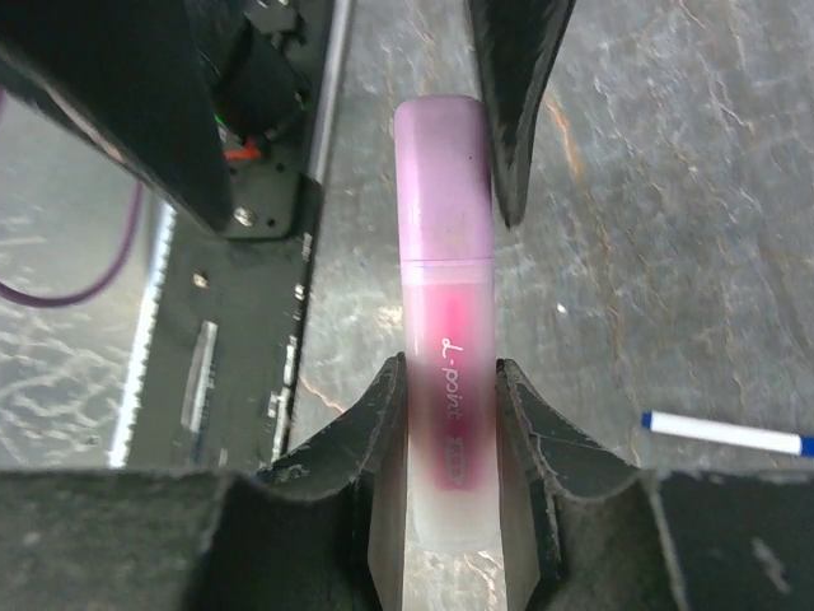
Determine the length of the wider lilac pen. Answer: Best guess, 11.5 centimeters.
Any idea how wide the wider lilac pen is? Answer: Somewhere near 2.2 centimeters.
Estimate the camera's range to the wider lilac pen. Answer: Its depth is about 13.1 centimeters.
